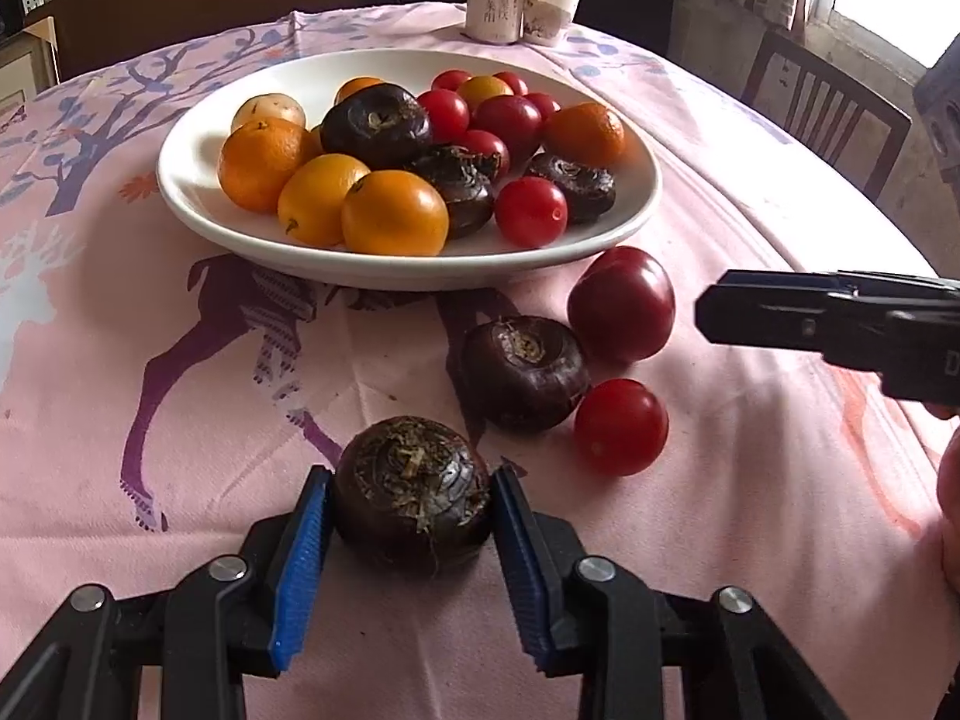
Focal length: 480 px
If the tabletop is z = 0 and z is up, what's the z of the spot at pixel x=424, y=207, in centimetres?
3.9
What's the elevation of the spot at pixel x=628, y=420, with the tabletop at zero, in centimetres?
2.2
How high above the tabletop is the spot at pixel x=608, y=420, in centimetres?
2.0
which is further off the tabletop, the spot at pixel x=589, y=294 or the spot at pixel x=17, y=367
spot at pixel x=589, y=294
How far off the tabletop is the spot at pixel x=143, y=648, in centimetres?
5.1
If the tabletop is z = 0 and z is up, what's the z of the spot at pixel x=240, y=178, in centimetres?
3.1
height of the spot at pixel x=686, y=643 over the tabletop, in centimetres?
5.3
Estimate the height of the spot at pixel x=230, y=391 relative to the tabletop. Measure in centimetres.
0.0
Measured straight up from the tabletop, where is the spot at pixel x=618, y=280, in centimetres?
3.2
